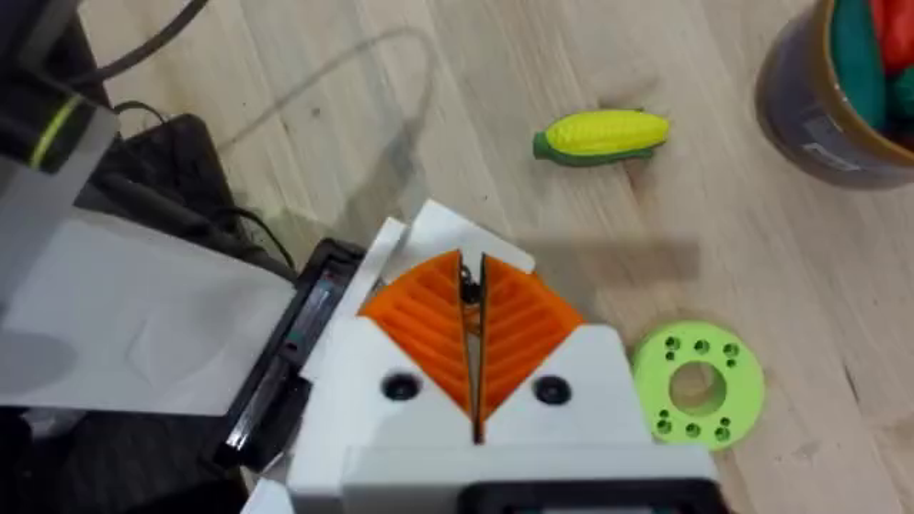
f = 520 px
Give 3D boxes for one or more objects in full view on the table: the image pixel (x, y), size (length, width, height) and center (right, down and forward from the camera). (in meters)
1. yellow toy corn: [603, 136], [0.087, 0.033, 0.035], [0.096, -0.079, 0.355] m

